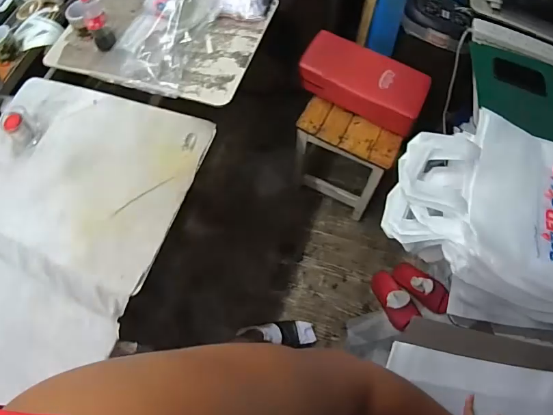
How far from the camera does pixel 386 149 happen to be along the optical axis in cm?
122.8

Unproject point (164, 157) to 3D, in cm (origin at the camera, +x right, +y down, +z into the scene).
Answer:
(-23.0, -10.3, 84.5)

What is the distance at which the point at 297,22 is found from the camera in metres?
1.584

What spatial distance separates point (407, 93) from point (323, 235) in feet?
2.074

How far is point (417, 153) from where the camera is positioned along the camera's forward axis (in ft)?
2.388

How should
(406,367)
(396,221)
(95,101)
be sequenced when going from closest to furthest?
(406,367) → (396,221) → (95,101)

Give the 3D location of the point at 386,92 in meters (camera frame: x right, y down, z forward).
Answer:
(0.338, -0.334, 1.208)

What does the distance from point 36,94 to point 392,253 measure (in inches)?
53.31

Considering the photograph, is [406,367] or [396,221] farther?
[396,221]

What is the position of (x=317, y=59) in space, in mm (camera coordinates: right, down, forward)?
(136, -450, 1248)

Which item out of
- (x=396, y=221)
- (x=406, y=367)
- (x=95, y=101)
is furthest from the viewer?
(x=95, y=101)

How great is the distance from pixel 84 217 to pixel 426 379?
69.2 centimetres

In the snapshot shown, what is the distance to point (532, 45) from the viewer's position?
1.007m

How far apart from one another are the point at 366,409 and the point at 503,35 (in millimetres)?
1107

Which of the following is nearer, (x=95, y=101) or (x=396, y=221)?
(x=396, y=221)

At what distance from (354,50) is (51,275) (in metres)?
1.069

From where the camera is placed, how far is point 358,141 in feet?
4.113

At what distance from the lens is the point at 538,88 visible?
944mm

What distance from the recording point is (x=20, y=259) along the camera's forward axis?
74.2cm

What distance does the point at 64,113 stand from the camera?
88.6 cm

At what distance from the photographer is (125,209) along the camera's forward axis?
2.624 feet

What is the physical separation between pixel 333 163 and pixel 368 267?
0.447m
